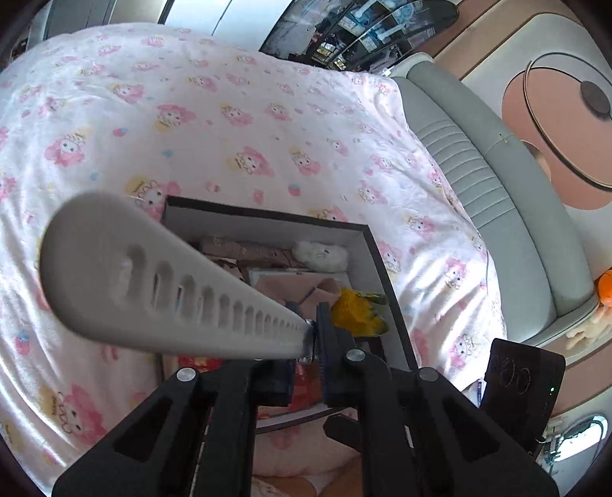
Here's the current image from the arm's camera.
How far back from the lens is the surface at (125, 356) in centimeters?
Approximately 19.0 cm

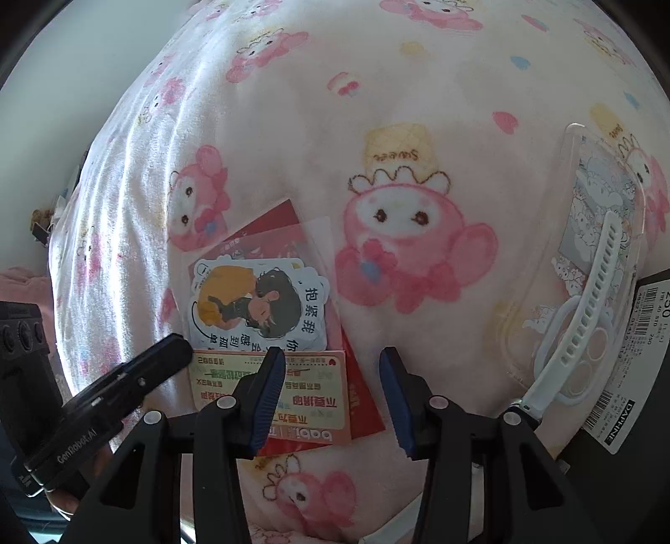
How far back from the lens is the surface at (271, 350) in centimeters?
Approximately 11.4 cm

